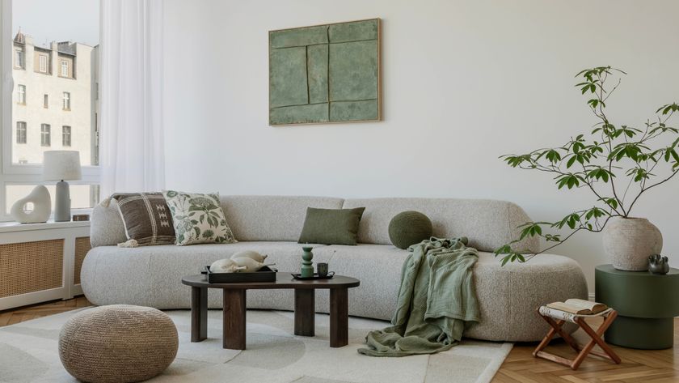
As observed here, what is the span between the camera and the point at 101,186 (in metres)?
5.42

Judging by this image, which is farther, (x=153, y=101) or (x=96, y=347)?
(x=153, y=101)

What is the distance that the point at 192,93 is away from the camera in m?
5.94

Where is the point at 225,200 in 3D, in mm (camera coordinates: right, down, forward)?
(-950, 74, 5238)

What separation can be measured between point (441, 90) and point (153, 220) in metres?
2.45

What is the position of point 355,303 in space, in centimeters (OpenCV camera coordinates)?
(10, 74, 417)

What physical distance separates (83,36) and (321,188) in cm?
250

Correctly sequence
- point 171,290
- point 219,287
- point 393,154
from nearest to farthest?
point 219,287 → point 171,290 → point 393,154

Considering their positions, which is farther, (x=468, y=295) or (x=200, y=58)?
(x=200, y=58)

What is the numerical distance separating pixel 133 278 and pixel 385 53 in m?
2.64

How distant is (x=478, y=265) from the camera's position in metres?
3.69

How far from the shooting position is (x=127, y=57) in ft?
18.5

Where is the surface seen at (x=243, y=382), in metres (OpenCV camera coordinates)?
(-0.43, 0.86, 2.84)

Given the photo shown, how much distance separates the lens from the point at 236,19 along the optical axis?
578 centimetres

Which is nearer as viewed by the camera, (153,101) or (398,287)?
(398,287)

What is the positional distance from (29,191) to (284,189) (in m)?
2.07

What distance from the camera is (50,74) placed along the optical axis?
530cm

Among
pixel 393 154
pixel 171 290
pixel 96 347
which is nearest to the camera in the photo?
pixel 96 347

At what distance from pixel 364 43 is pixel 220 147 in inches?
65.2

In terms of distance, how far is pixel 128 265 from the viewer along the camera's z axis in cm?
443

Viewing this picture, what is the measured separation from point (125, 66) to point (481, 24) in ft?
10.1

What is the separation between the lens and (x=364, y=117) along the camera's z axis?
5.24 metres

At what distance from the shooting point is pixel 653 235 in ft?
11.4
